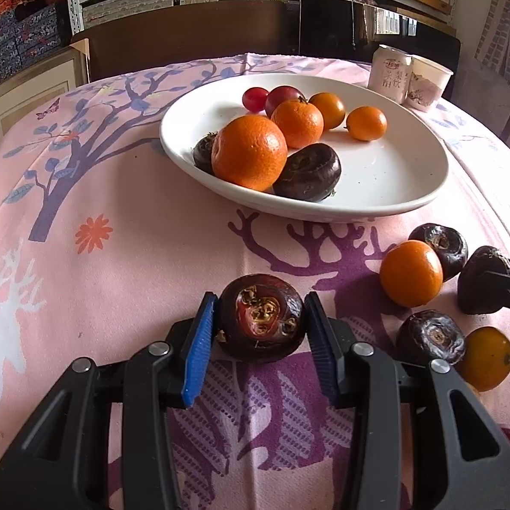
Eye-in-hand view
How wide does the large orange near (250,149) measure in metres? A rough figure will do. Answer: 0.04 m
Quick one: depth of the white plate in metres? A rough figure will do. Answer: 0.20 m
